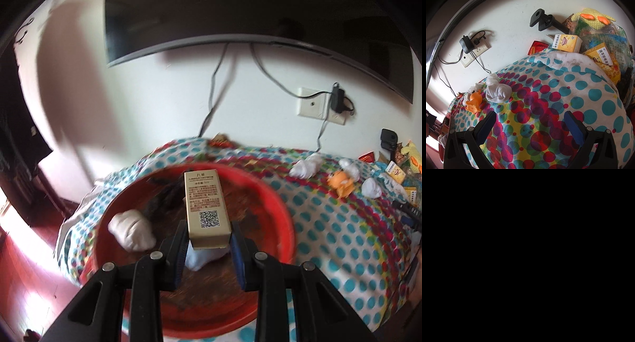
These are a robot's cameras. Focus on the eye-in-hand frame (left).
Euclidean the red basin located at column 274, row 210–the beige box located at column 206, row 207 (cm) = 19.0
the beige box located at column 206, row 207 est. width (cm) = 3.1
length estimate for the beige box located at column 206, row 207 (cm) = 7.0
